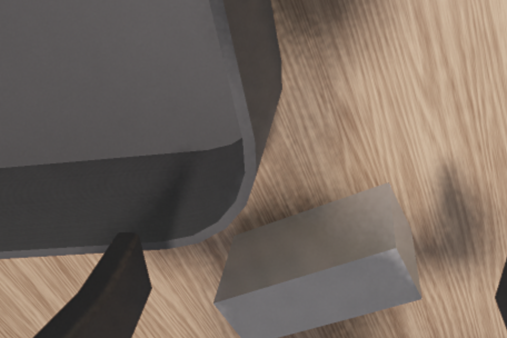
(1) Align with point (255, 46): left or right?
(a) left
(b) right
Solution: (a) left
(2) How far left/right must the TCP travel to sit in line with the block located at (319, 267)?
Solution: Left: 0.1 centimeters
(3) The block located at (319, 267) — how far ahead of the fingertips along the approach axis?
(a) 1.6 centimeters
(b) 4.6 centimeters
(c) 0.9 centimeters
(d) 2.7 centimeters
Solution: (b) 4.6 centimeters
(4) What's the distance from the claw tips to point (298, 25)?
(a) 10.2 centimeters
(b) 4.9 centimeters
Solution: (a) 10.2 centimeters
(5) What lateral offset separates point (473, 336) from the gripper's fingertips?
(a) left: 8.9 centimeters
(b) right: 8.9 centimeters
Solution: (b) right: 8.9 centimeters
